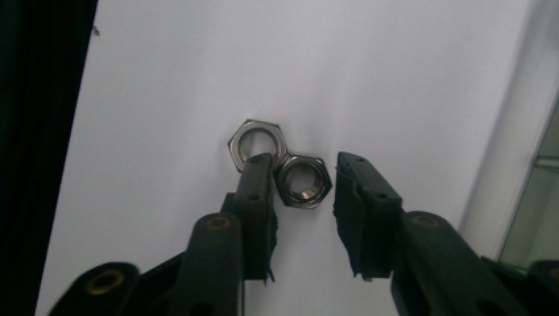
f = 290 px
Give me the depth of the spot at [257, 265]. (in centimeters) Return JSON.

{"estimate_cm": 6.9}

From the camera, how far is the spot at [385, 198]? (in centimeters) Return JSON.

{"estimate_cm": 7.0}

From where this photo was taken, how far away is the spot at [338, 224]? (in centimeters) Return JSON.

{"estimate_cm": 9.3}

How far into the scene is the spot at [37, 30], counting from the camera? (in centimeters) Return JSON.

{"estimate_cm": 11.1}

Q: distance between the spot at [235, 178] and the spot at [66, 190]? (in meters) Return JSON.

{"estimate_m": 0.070}

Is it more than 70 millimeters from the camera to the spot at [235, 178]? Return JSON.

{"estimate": true}

